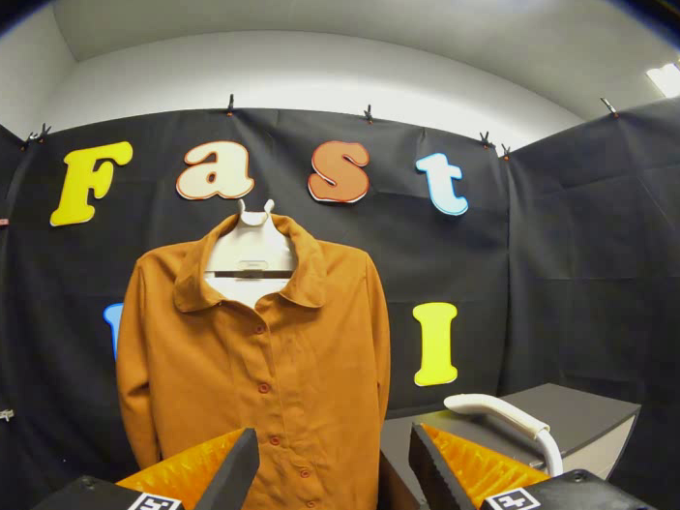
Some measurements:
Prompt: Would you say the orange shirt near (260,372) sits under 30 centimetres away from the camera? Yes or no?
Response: no

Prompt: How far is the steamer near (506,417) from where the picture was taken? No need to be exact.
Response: 42 centimetres

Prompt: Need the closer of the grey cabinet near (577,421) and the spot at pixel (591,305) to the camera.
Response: the grey cabinet near (577,421)

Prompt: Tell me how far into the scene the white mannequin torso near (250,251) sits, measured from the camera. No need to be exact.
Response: 48 centimetres

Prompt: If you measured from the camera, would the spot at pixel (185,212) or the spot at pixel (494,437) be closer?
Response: the spot at pixel (494,437)

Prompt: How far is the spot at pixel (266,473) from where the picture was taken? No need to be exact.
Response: 35 centimetres

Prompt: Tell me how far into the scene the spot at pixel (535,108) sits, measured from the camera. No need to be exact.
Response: 166 centimetres

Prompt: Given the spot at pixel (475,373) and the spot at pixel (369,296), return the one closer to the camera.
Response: the spot at pixel (369,296)

